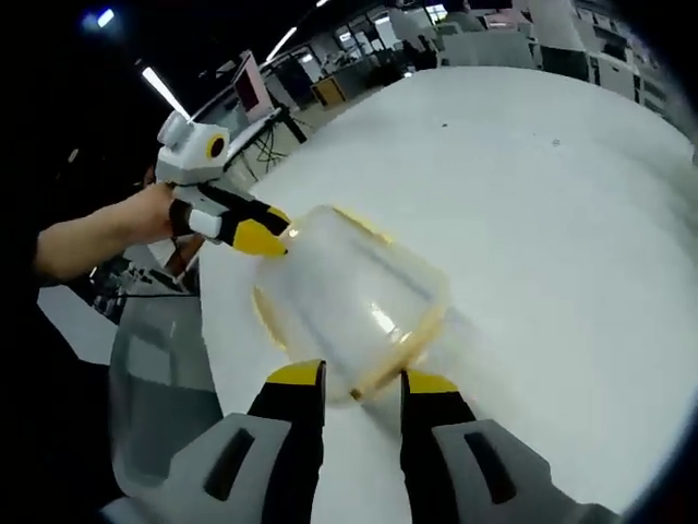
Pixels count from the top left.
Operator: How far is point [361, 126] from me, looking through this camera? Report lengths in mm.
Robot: approximately 533 millimeters
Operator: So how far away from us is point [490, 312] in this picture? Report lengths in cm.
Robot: approximately 16.5 centimeters
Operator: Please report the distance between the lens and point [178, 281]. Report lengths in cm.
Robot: approximately 92.4 centimeters
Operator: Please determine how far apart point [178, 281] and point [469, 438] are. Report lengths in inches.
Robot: approximately 50.7 inches
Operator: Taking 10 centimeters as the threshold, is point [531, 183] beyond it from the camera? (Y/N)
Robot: Y
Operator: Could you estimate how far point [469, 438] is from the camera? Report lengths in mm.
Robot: approximately 52 millimeters
